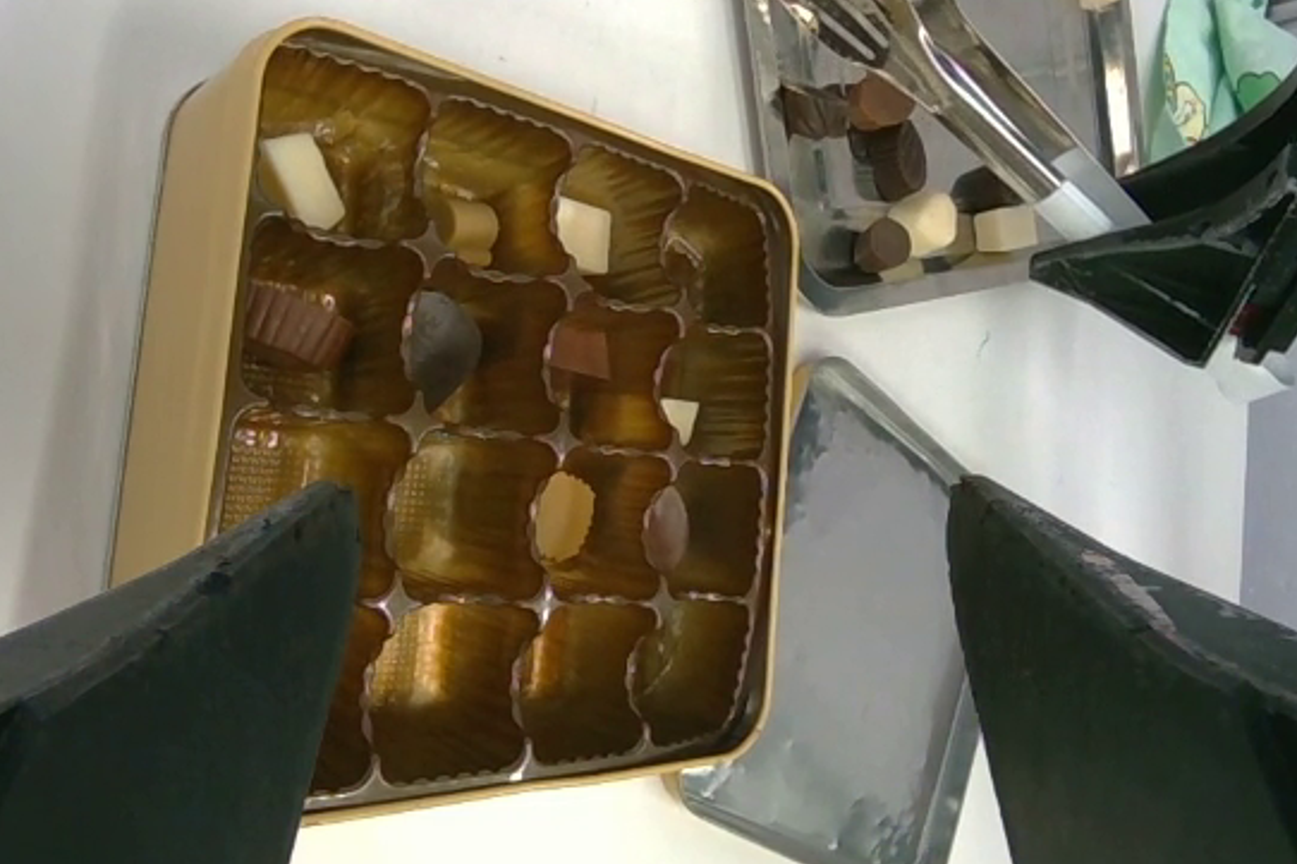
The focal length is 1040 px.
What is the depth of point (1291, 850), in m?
0.068
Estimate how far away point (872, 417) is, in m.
0.451
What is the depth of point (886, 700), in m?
0.450
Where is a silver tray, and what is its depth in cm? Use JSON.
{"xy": [838, 791], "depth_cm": 42.7}
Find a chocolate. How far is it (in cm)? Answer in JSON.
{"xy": [446, 343], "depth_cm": 27.0}
